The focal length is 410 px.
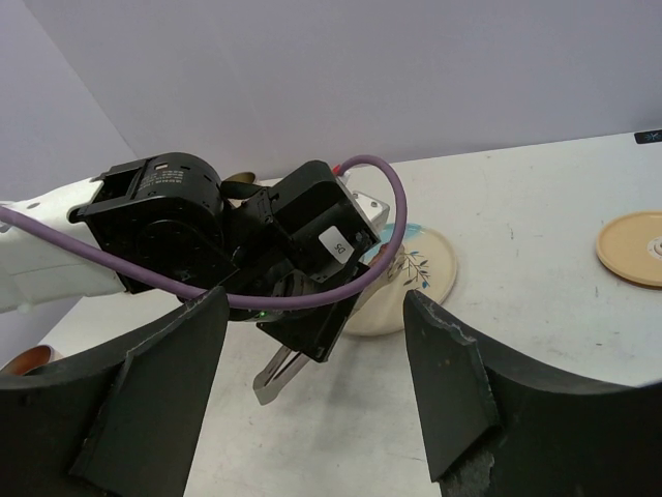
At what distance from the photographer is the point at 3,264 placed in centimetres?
22.2

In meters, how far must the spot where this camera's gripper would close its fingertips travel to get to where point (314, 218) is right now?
0.118

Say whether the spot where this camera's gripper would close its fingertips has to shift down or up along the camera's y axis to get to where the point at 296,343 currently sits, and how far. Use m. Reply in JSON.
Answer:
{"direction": "down", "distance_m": 0.063}

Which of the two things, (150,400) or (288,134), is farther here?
(288,134)

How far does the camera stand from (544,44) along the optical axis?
58.8 cm

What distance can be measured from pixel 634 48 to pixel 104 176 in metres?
0.684

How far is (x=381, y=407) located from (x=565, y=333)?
20.7cm

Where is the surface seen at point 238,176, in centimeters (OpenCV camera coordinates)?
(-20.1, -16.9, 87.5)

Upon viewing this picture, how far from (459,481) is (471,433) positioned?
0.016 metres

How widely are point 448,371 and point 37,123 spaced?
101.5cm

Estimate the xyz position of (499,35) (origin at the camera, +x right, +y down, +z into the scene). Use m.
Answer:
(0.252, -0.328, 0.601)

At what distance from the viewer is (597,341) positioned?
40.2cm

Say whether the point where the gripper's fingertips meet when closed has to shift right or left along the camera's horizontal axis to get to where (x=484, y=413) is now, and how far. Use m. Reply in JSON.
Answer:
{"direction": "right", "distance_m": 0.034}

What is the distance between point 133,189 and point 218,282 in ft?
0.233

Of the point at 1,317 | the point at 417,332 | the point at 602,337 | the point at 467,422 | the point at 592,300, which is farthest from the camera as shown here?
the point at 1,317

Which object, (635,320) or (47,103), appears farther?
(47,103)

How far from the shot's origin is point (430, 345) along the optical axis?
0.366 ft

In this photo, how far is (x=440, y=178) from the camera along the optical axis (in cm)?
70.8

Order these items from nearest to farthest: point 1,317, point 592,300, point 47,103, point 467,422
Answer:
point 467,422
point 592,300
point 1,317
point 47,103

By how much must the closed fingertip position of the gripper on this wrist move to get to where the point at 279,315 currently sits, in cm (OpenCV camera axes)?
(-3.2, 2.8, 15.1)

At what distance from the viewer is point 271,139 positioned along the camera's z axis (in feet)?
2.878

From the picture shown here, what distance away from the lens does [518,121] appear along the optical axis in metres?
0.678

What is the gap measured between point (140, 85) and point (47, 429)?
0.991 m

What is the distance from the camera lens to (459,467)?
0.087m

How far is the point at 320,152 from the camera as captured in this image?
860mm

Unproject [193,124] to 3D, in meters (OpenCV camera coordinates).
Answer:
(-0.311, -0.294, 0.914)

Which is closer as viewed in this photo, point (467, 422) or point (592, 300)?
point (467, 422)
